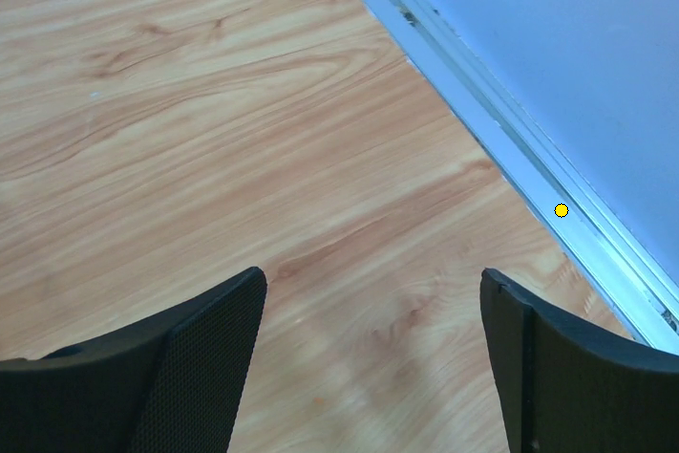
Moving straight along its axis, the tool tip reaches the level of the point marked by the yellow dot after 4.1 in.
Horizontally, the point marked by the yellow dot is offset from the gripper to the right.
